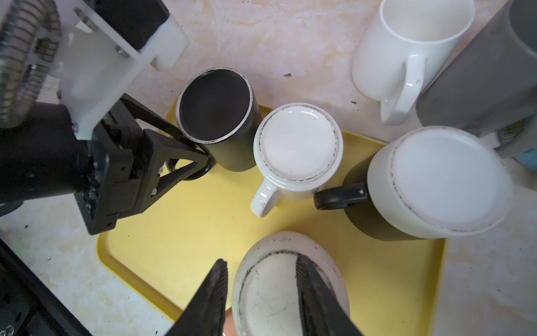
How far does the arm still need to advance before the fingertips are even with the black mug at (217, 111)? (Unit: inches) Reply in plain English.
In the gripper's forward direction, the gap from the tips to the black mug at (217, 111) measures 4.7 inches.
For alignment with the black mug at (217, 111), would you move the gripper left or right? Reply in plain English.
Compared with the jaws, the black mug at (217, 111) is off to the left.
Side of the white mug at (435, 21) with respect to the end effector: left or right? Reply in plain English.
The white mug at (435, 21) lies to the gripper's right.
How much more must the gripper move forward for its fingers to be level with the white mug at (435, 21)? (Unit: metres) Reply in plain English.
In the pointing direction, the distance still to close between the jaws and the white mug at (435, 21) is 0.190 metres.
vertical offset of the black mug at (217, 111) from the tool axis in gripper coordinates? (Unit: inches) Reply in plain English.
The gripper's vertical error to the black mug at (217, 111), expressed in its own frame, is 1.8 inches up.
